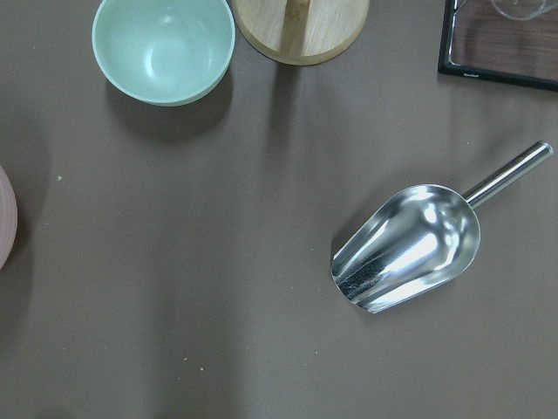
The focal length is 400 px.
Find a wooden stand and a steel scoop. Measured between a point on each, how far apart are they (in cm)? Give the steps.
Wooden stand: pixel (301, 26), depth ≈ 43.4 cm
Steel scoop: pixel (410, 249), depth ≈ 39.7 cm
Gap across the image ≈ 25.8 cm
Depth gap = 43.4 - 39.7 = 3.7 cm
Straight-line distance = sqrt(gap across the image^2 + depth gap^2) = sqrt(25.8^2 + 3.7^2) = 26.1 cm
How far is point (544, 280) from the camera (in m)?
0.425
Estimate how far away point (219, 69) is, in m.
0.404
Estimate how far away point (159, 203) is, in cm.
42.3
